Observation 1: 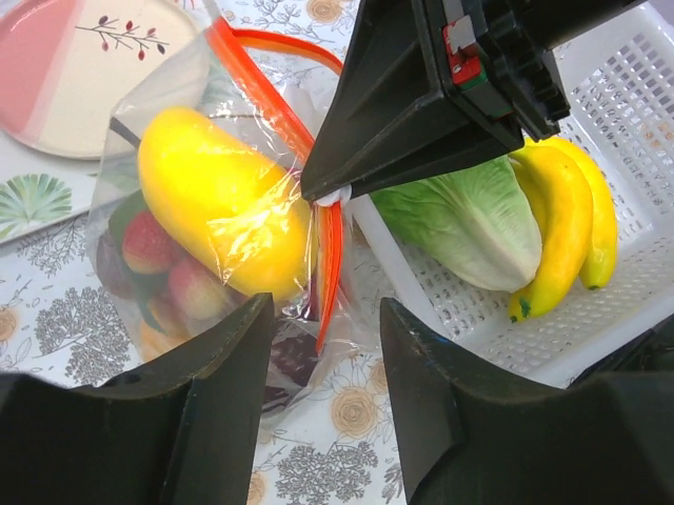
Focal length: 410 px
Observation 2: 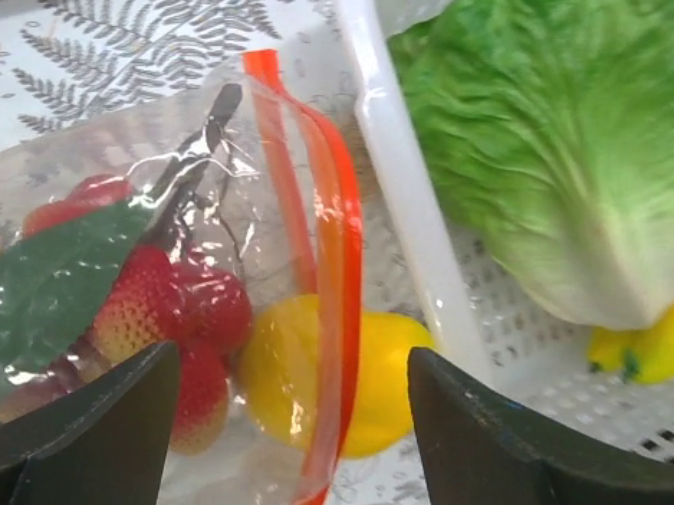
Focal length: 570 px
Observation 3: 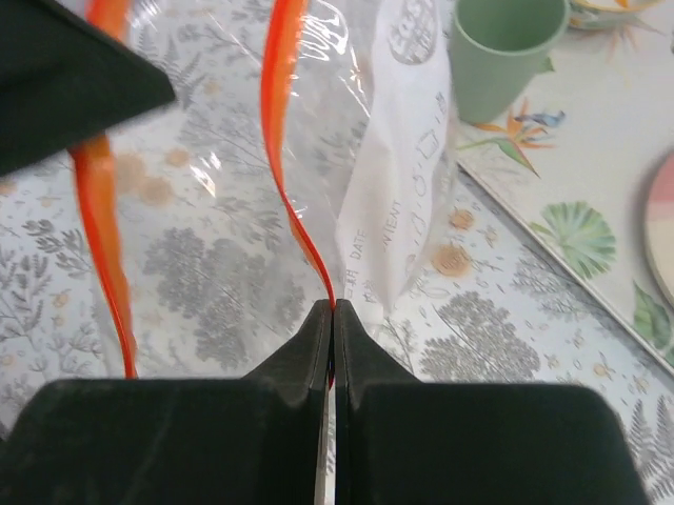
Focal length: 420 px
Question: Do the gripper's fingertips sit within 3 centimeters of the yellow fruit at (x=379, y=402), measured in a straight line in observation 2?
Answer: no

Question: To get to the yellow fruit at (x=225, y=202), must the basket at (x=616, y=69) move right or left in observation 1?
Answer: left

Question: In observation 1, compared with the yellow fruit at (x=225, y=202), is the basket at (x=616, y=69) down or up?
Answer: up

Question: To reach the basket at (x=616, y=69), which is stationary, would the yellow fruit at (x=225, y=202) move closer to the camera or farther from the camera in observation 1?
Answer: farther

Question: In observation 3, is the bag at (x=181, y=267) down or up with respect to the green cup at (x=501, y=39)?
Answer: down

